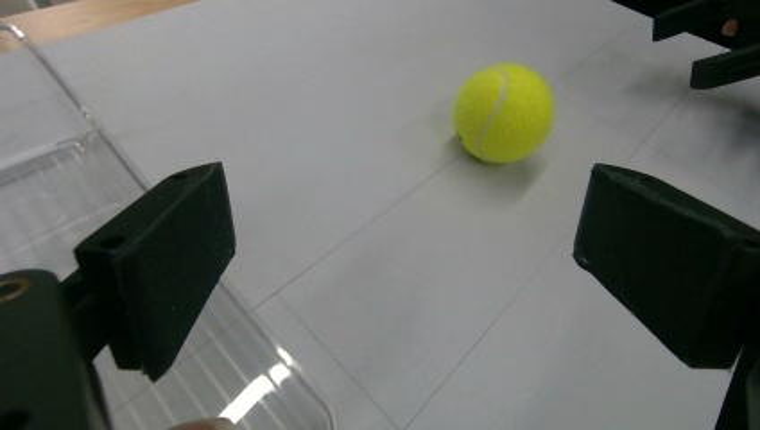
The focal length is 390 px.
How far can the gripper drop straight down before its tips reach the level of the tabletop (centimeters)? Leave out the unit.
11.2
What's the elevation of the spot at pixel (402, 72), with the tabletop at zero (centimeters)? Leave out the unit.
0.0
